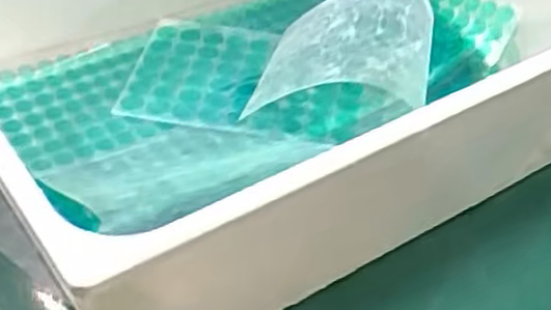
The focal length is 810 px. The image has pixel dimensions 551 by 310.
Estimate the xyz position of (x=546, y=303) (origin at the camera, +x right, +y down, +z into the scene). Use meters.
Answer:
(0.138, 0.075, 0.421)

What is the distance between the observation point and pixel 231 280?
357 millimetres

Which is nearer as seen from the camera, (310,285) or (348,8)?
(310,285)

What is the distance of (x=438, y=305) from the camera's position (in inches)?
16.31

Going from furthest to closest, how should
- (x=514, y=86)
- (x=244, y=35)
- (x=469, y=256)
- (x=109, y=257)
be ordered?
(x=244, y=35) → (x=469, y=256) → (x=514, y=86) → (x=109, y=257)

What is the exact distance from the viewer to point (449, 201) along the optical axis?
0.44 metres

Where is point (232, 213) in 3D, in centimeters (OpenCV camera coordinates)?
(-1.5, 2.1, 28.9)

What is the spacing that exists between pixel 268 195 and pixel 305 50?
209 mm

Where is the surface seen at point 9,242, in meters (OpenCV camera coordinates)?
(-0.138, 0.045, 0.416)

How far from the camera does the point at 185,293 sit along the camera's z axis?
13.55 inches

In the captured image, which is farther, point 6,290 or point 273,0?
point 273,0

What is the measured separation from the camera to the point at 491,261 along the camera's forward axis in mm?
439

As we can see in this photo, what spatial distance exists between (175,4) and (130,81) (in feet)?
0.29

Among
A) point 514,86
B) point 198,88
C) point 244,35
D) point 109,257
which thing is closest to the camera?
point 109,257

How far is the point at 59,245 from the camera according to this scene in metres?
0.27

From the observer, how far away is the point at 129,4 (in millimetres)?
540

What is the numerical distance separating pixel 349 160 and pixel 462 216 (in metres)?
0.17

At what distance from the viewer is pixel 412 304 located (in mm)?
414

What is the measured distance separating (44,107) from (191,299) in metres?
0.18

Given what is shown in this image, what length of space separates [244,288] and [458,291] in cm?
12.2

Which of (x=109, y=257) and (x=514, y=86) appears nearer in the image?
(x=109, y=257)

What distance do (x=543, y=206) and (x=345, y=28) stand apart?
0.15m

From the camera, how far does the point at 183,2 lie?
569mm
